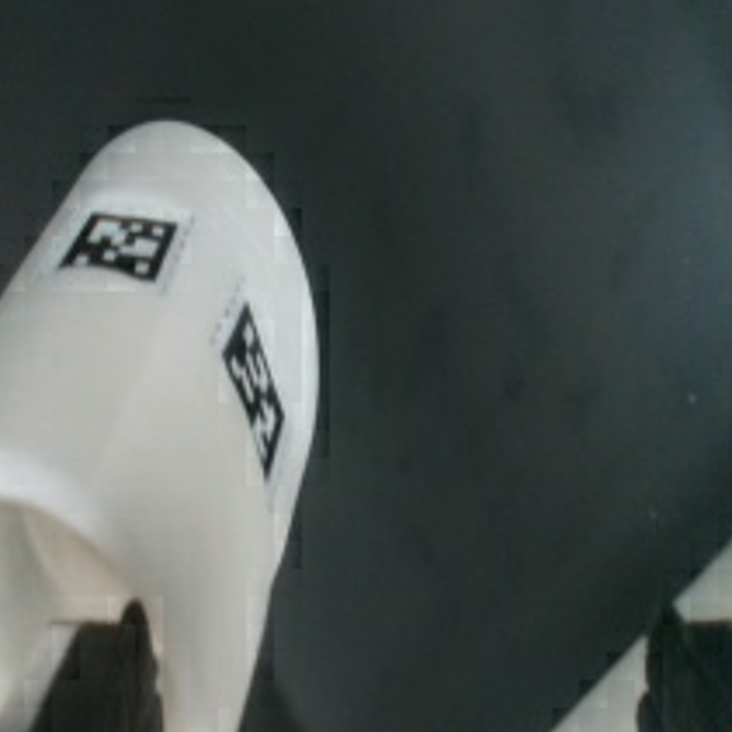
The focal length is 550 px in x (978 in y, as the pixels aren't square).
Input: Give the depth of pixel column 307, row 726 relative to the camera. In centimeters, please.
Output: ~21.1 cm.
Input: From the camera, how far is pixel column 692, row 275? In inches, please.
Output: ~7.3 in.
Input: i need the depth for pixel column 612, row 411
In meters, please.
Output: ~0.193 m.
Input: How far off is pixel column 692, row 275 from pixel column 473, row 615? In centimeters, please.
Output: ~10.0 cm.
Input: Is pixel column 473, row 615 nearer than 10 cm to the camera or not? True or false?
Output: False.
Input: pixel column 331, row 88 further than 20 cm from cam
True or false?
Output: False.
